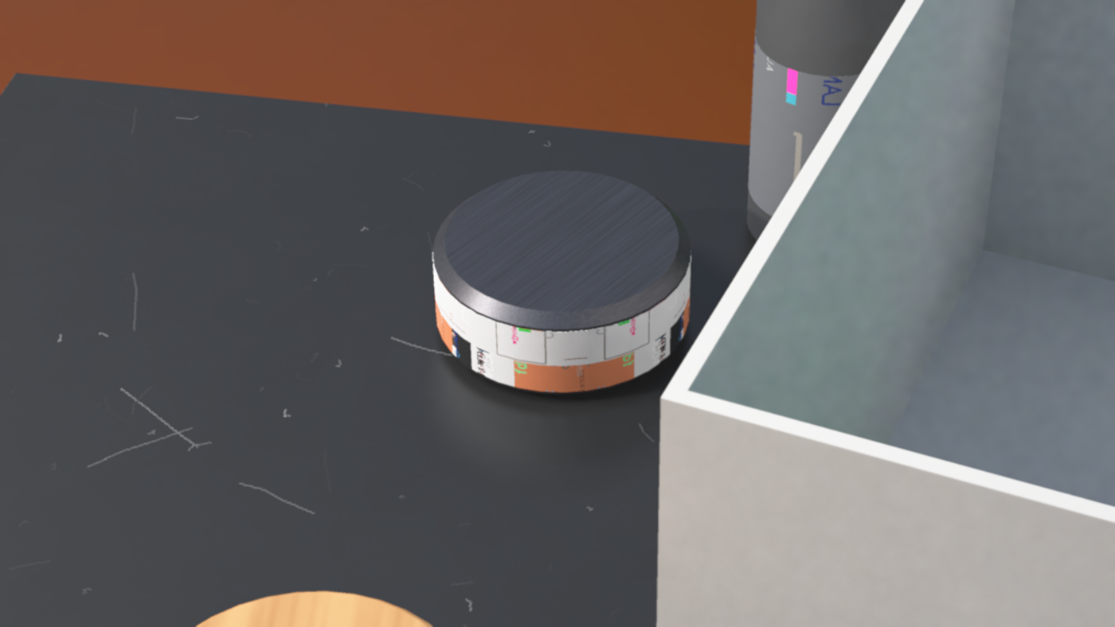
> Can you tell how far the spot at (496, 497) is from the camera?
I'd estimate 70.0 cm.
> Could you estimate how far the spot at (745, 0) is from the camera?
Approximately 267.3 cm.
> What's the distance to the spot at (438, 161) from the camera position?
I'd say 84.1 cm.
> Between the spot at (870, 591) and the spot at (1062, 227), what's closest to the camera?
The spot at (870, 591) is nearer the lens.
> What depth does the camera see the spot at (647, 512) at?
Somewhere near 69.4 cm.
